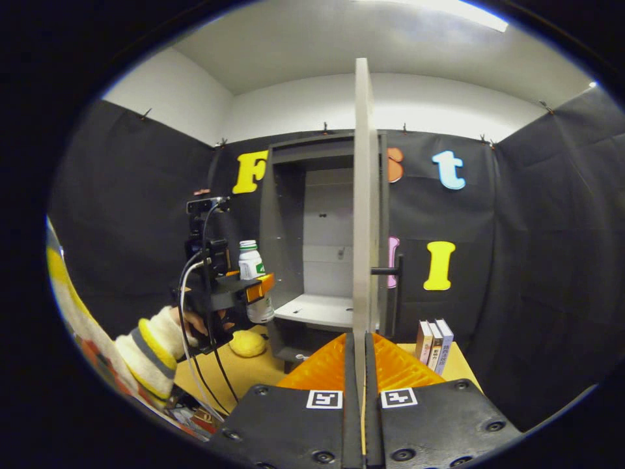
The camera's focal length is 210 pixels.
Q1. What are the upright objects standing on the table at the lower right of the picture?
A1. Books

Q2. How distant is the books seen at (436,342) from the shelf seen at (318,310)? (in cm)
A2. 39.2 centimetres

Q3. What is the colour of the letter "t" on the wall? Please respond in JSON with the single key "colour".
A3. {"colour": "light blue"}

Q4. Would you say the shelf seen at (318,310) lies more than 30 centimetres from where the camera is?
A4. yes

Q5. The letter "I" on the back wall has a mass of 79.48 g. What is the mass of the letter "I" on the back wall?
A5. 79.48 g

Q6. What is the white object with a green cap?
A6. A bottle

